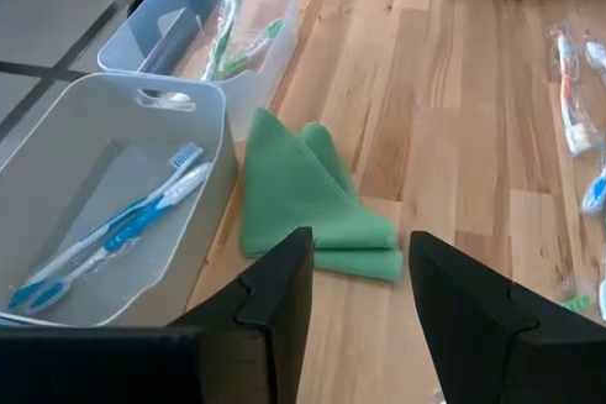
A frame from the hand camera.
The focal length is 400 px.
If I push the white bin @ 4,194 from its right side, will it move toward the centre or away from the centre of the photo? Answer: away from the centre
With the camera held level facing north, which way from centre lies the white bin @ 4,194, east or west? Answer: west
